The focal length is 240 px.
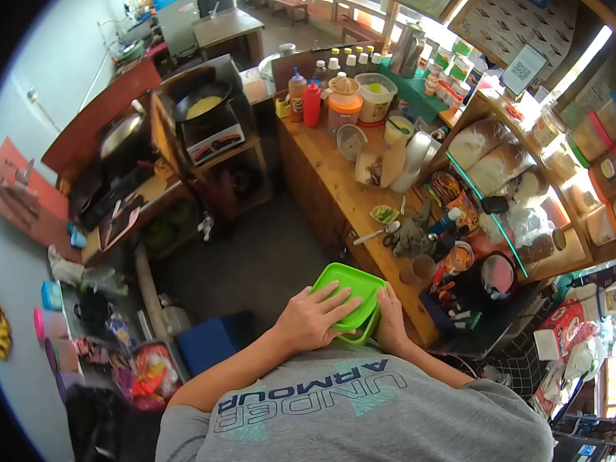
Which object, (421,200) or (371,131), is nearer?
(421,200)

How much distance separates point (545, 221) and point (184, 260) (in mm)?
1891

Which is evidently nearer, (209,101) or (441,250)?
(441,250)

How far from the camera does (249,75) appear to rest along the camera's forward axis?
49.07 inches

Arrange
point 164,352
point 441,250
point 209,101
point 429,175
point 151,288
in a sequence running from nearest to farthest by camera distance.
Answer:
point 441,250
point 429,175
point 164,352
point 209,101
point 151,288

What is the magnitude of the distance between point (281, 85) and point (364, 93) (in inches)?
13.71

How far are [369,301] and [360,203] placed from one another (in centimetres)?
51.1

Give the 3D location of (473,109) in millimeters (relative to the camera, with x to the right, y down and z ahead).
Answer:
(405, -315, 433)

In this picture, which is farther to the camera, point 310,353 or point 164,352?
point 164,352

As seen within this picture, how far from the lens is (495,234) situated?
0.542 m

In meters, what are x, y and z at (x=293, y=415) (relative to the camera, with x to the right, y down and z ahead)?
(-0.022, 0.199, 0.200)

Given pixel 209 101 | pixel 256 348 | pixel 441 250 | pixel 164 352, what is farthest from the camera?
pixel 209 101

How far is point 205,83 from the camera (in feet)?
3.143

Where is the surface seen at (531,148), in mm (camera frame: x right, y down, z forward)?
(493, -196, 329)

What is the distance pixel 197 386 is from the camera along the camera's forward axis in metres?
0.301

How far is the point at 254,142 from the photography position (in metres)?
1.114

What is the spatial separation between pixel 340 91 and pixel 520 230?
2.420 feet

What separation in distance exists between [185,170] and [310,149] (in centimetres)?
61.8

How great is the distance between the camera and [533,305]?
0.428 meters

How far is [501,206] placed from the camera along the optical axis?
51.1 cm

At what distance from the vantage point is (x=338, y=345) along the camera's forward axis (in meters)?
0.365

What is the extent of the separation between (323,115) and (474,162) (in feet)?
2.165

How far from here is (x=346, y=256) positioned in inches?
38.89
